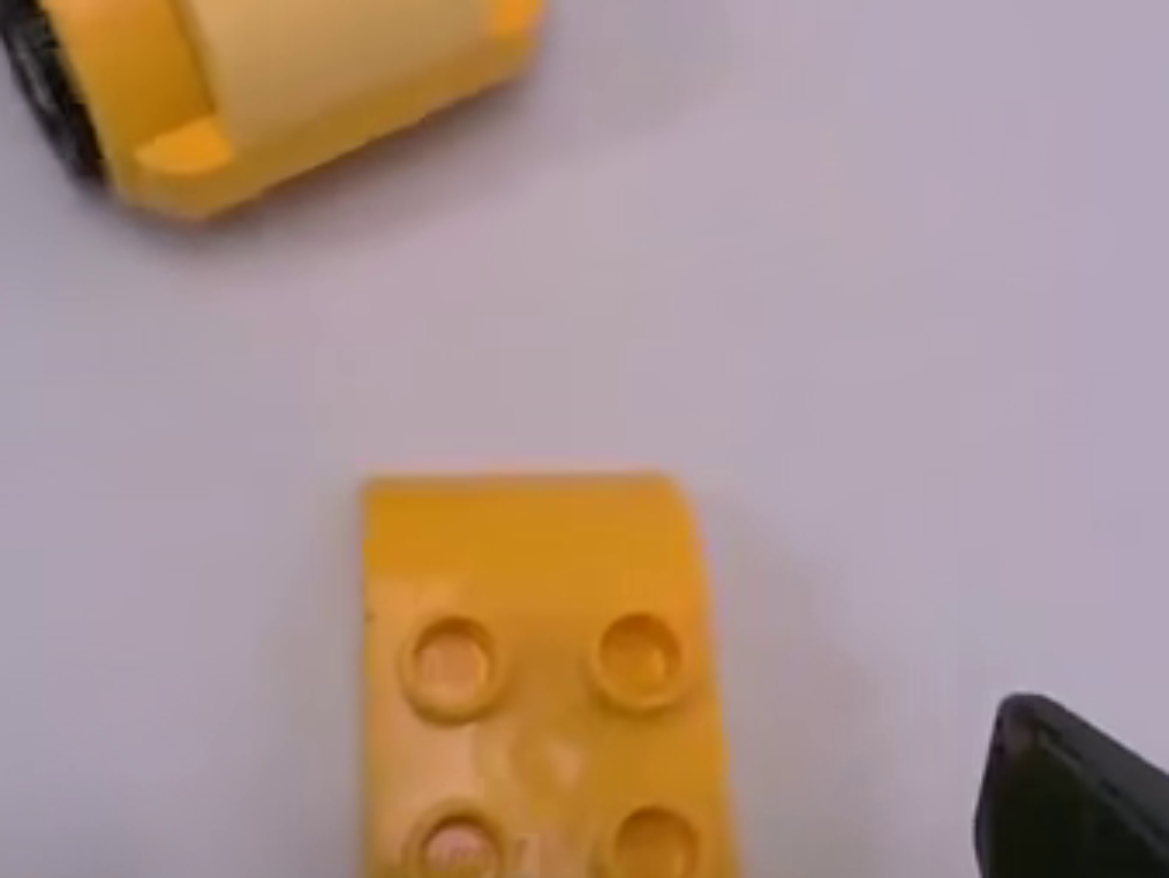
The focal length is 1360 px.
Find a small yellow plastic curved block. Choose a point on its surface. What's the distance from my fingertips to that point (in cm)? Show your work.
Where the fingertips would meet: pixel (467, 782), depth ≈ 9.5 cm
Small yellow plastic curved block: pixel (551, 793), depth ≈ 11.1 cm
Forward = object depth - fingertip depth = 11.1 - 9.5 = 1.6 cm
Right of the fingertips ≈ 0.7 cm
Down from the fingertips ≈ 0.7 cm
Straight-line distance = √(forward² + right² + down²) = √(1.6² + 0.7² + 0.7²) = 1.9 cm
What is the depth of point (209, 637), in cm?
14.1
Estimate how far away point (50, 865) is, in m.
0.130
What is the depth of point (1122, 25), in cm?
18.8
